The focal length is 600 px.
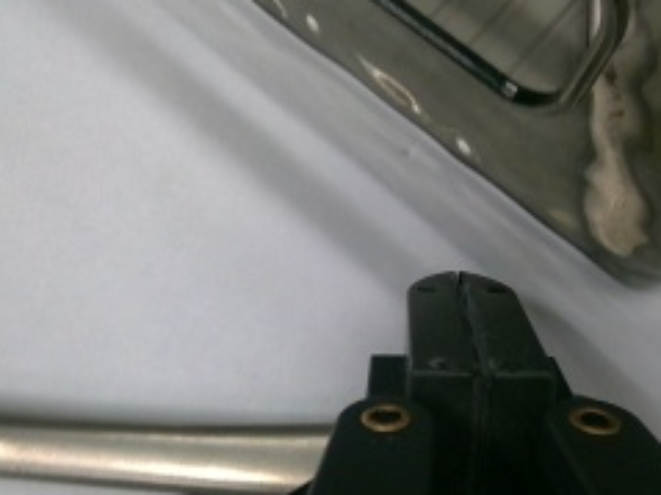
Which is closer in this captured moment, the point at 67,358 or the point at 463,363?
the point at 463,363

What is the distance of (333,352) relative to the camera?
110 millimetres

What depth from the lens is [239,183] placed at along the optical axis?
0.122 meters

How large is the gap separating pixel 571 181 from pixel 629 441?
4.6 cm

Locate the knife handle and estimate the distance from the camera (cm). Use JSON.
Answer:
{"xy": [89, 443], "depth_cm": 10.7}

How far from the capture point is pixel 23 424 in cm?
10.9

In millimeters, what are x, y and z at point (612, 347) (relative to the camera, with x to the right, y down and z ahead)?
(53, 19, 106)

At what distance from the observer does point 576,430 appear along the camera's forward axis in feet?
0.210

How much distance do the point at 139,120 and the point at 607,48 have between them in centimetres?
9.2

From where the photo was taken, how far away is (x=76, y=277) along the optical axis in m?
0.118

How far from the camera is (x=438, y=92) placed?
0.343ft

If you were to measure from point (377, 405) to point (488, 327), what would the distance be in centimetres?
1.9

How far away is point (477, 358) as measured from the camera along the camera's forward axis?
0.074 metres

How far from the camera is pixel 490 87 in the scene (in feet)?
0.298

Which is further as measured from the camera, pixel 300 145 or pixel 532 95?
pixel 300 145

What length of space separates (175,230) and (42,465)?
4.7 centimetres

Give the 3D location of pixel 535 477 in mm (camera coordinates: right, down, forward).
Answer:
(25, 28, 70)

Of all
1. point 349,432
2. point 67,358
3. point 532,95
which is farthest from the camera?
point 67,358
